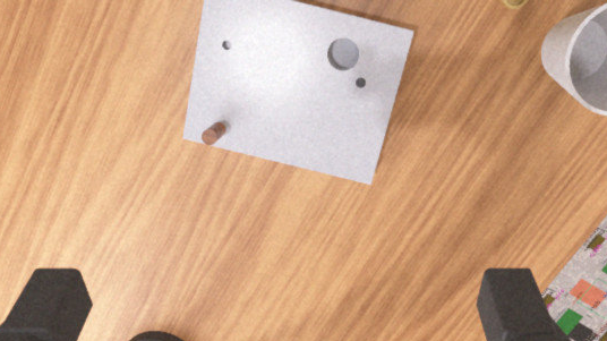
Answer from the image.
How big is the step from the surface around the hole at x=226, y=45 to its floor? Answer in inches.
0.4 inches

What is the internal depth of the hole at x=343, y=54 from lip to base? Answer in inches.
0.8 inches

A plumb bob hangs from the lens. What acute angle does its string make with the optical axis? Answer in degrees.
17°

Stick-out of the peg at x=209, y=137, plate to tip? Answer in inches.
1.3 inches

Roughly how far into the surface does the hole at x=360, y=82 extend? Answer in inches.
0.4 inches

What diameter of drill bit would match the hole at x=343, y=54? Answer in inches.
1.1 inches

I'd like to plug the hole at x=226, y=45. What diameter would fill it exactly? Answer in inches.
0.3 inches

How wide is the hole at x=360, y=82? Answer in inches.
0.4 inches

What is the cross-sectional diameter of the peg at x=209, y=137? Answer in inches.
0.5 inches

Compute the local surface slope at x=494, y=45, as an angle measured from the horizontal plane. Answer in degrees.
0°

